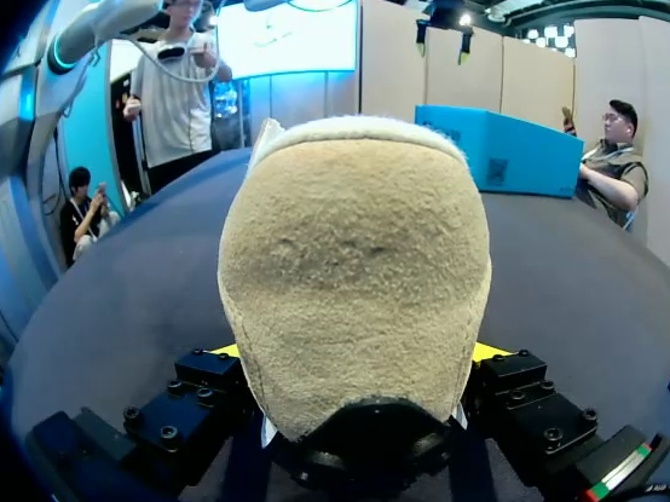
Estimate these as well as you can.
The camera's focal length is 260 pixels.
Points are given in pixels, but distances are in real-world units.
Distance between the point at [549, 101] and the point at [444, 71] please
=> 115.1 cm.
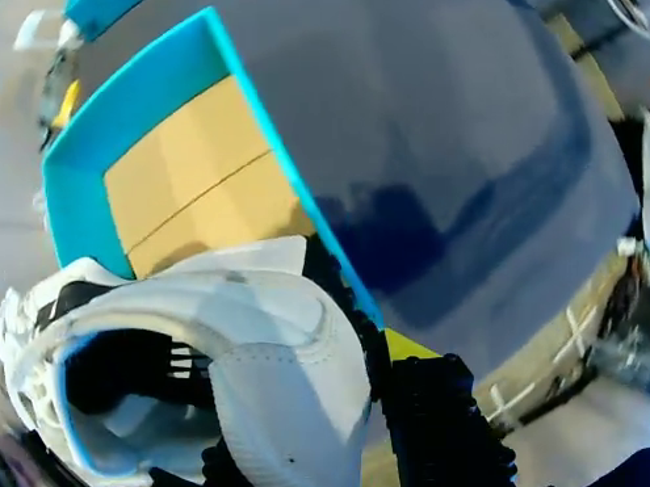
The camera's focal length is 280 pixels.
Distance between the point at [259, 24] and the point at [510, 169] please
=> 45.9 cm.
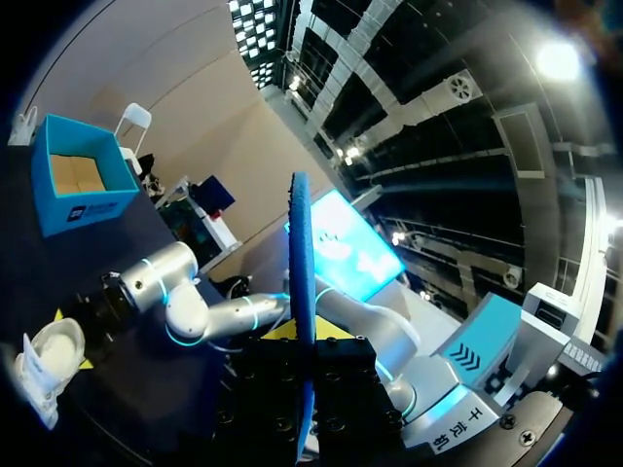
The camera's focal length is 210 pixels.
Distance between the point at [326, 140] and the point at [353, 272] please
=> 671.4 cm.
